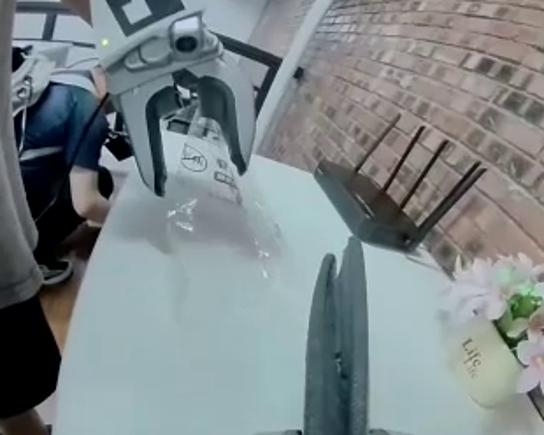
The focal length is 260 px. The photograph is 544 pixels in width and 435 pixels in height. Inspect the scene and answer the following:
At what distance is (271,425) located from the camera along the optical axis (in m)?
0.15

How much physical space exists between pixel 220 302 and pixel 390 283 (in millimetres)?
267

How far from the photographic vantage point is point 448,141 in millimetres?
595

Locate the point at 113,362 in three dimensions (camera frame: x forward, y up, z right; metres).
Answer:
(0.159, -0.091, -0.116)

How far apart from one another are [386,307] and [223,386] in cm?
24.2

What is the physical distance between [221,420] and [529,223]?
57.1 centimetres

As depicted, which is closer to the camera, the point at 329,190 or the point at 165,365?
the point at 165,365

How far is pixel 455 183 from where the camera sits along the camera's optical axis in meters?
0.54

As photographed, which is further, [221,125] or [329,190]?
[329,190]

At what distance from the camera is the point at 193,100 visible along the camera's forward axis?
280 millimetres

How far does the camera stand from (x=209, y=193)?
0.39m

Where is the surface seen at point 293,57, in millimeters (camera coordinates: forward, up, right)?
(1548, 949, 92)

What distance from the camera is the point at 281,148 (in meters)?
1.76

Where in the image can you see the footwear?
(55, 272)

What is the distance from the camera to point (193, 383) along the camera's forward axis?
16.3cm

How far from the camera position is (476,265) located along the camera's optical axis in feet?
0.79

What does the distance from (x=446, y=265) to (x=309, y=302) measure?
1.374 feet

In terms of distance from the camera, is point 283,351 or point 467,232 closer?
point 283,351
